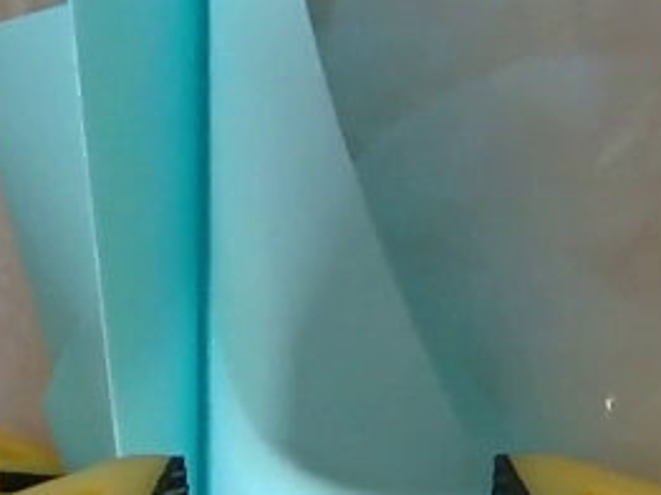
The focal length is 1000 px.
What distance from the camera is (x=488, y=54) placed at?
0.097 meters

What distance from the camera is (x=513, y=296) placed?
10.3cm

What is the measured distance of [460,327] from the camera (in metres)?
0.109

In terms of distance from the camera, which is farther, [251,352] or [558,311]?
[251,352]

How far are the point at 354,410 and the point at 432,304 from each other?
0.018 m

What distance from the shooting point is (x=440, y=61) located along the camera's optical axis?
101 mm

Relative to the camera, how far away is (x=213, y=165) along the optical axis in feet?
0.400

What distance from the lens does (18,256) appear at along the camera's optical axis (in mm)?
166

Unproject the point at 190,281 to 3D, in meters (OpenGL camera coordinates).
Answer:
(-0.018, -0.004, -0.127)

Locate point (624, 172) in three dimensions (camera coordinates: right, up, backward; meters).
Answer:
(0.027, 0.007, -0.091)

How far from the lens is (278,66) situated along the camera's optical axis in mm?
114

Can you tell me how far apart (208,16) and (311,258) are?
1.24 inches

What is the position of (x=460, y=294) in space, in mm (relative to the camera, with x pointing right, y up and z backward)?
(14, -5, -108)

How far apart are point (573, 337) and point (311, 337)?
3.3cm

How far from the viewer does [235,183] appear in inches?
4.72

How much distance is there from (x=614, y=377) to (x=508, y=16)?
3.6 centimetres

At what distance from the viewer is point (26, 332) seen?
0.171 meters

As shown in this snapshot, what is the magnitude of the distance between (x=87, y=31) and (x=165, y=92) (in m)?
0.013

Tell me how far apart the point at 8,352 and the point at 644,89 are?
12.7cm

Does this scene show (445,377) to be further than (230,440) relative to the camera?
No
